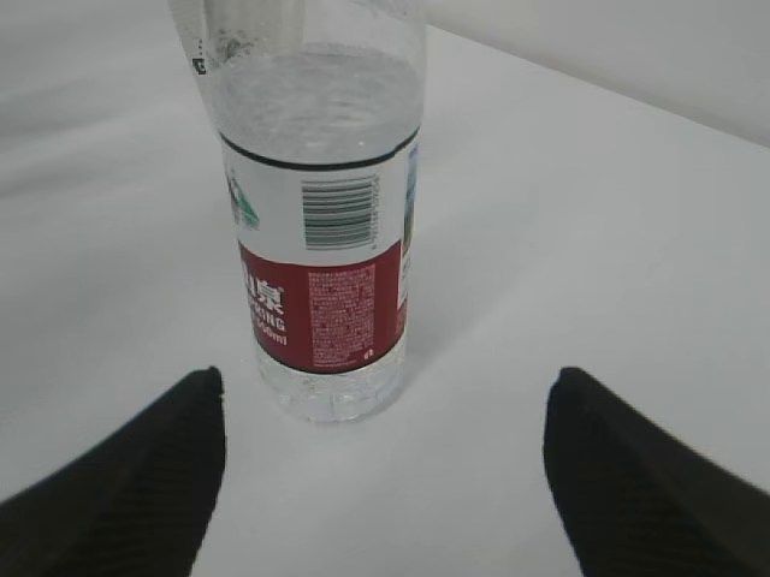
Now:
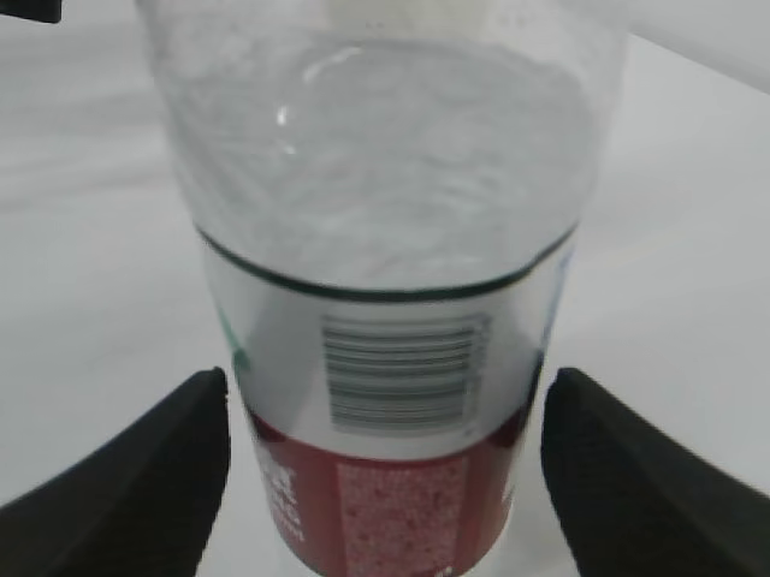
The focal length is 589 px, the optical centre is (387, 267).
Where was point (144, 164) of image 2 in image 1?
[17, 171]
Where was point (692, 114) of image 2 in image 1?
[459, 79]
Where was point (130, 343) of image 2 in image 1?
[76, 305]
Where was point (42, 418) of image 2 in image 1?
[27, 369]
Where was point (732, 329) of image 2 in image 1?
[503, 216]
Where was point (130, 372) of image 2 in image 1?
[87, 324]
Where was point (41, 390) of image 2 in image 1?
[15, 351]
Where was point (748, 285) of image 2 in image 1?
[510, 188]
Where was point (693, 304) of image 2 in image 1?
[479, 205]
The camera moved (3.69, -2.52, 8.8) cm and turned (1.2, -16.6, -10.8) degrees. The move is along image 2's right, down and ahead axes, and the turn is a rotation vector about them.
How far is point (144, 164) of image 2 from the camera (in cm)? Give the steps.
Same point in image 1: (17, 171)
Lens distortion: small
Corrected for the turn = (17, 171) rotated by (-1.2, 16.6, 10.8) degrees = (243, 150)
Parallax in x = 243 - 144 = 99 px
Pixels from centre = 243 - 387 = -144 px
Depth = (focal length * move right - pixels from centre * move ahead) / parallax = (589 * 3.69 - (-144) * 8.8) / 99 = (2173.41 - (-1267.2)) / 99 = 3440.61 / 99 = 34.8 cm
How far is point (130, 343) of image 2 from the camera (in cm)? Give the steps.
Same point in image 1: (76, 305)
Lens distortion: small
Corrected for the turn = (76, 305) rotated by (-1.2, 16.6, 10.8) degrees = (267, 275)
Parallax in x = 267 - 130 = 137 px
Pixels from centre = 267 - 387 = -120 px
Depth = (focal length * move right - pixels from centre * move ahead) / parallax = (589 * 3.69 - (-120) * 8.8) / 137 = (2173.41 - (-1056)) / 137 = 3229.41 / 137 = 23.6 cm
